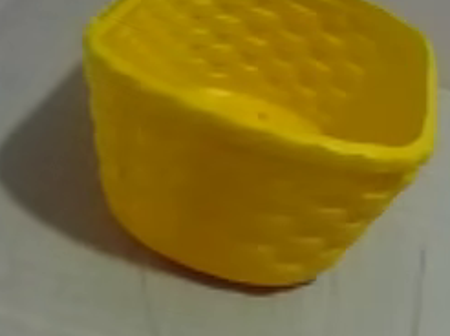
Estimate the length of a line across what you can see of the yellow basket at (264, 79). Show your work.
Actual size ≈ 17.5 cm
Opposite edges: (87, 39), (396, 193)
Apparent size = √((396 − 87)² + (193 − 39)²) = 345 px
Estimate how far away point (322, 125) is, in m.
0.535
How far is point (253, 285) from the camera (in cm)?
40.3
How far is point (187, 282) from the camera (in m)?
0.390
